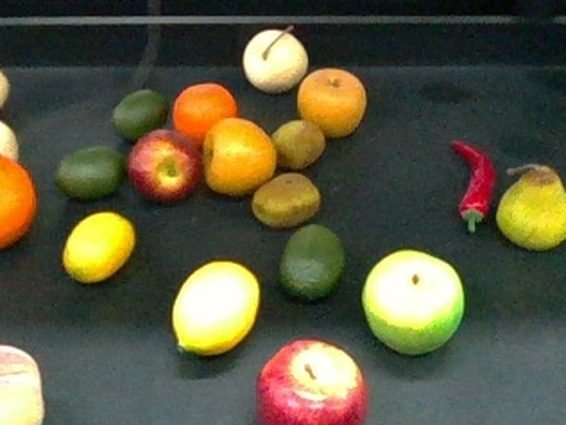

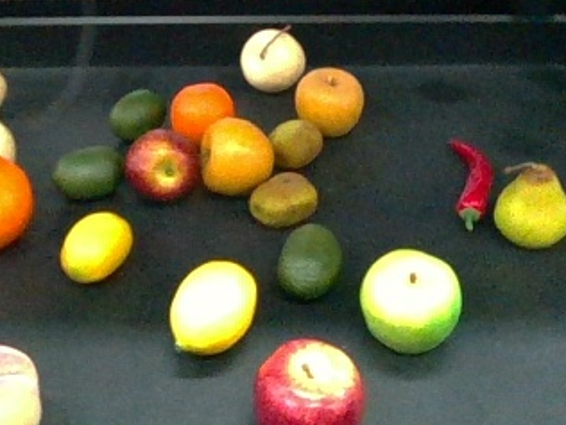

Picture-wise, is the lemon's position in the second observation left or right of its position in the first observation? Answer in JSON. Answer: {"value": "right"}
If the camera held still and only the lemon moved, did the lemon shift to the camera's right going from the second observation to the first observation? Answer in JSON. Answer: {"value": "no"}
